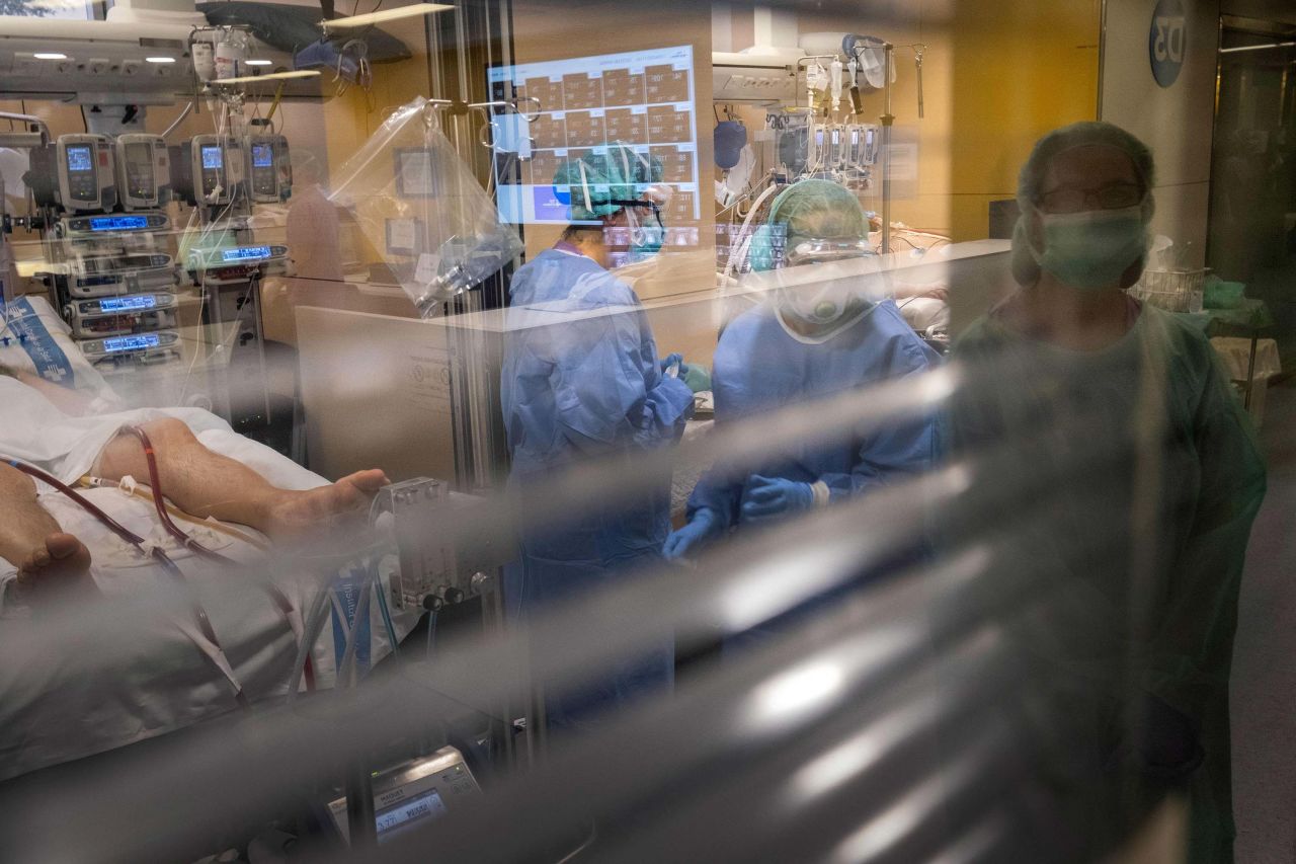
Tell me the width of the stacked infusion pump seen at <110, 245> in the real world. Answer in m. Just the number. 0.20
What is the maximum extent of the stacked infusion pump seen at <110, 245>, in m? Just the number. 0.39
